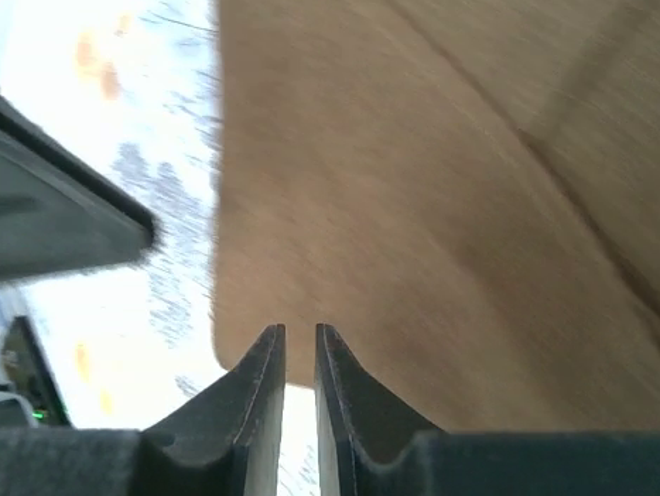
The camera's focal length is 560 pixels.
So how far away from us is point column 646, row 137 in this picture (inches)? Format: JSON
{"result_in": 6.3}

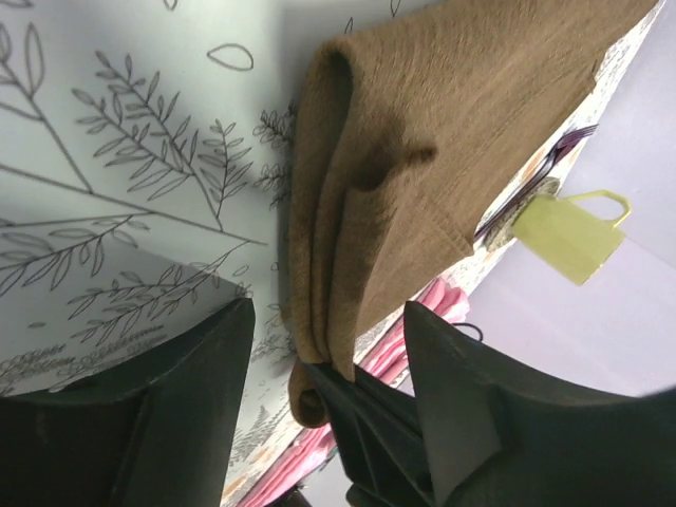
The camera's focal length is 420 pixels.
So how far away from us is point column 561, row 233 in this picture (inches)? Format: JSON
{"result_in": 20.1}

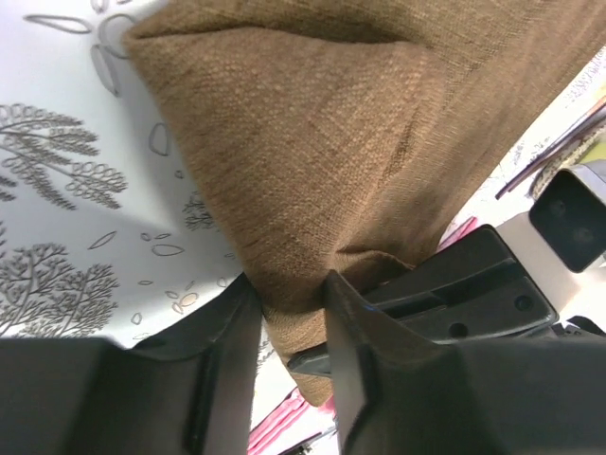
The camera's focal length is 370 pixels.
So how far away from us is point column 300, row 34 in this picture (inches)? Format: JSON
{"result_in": 3.5}

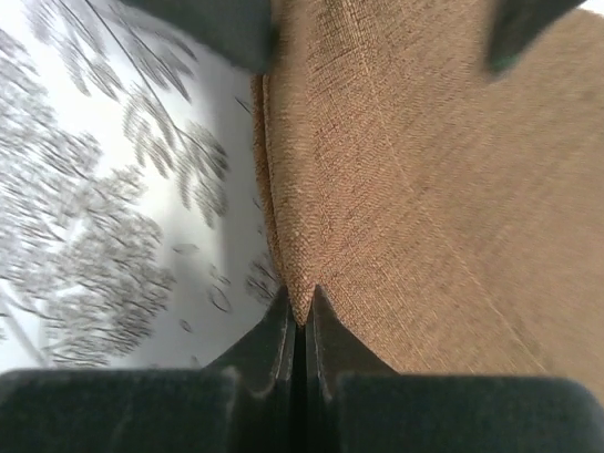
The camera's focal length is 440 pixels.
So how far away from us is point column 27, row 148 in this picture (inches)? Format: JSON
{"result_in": 5.0}

